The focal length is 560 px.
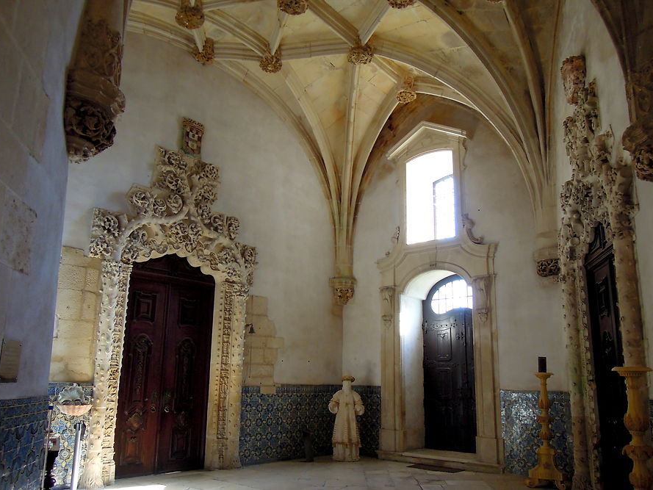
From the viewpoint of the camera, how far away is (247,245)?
29.6 ft

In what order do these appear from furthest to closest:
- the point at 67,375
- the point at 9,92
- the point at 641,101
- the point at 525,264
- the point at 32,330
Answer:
the point at 525,264
the point at 67,375
the point at 641,101
the point at 32,330
the point at 9,92

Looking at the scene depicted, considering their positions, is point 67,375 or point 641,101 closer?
point 641,101

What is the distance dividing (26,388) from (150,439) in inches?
193

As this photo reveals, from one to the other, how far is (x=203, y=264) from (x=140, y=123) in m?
2.23

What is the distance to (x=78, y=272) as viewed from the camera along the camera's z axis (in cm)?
674

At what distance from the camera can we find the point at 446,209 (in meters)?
9.91

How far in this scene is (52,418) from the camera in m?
6.17

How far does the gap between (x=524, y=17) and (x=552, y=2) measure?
393 millimetres

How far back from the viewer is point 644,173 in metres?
3.76

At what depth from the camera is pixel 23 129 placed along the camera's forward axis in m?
2.79

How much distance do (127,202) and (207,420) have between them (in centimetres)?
335

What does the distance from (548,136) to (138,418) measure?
689 centimetres

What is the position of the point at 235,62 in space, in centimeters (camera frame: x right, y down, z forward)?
(-150, -300, 919)

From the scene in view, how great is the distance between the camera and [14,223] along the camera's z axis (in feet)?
9.09

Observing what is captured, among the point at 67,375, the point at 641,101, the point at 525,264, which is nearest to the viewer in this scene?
the point at 641,101

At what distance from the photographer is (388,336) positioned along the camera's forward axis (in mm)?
9902

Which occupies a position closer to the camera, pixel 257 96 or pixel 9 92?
pixel 9 92

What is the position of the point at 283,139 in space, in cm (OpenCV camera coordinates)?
(-78, -190, 1003)

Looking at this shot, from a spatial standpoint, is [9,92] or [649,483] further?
[649,483]

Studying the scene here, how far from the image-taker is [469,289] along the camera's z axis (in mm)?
9783

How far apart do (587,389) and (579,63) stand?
3502 millimetres

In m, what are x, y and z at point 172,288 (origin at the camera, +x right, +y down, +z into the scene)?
(-2.27, 0.64, 8.23)
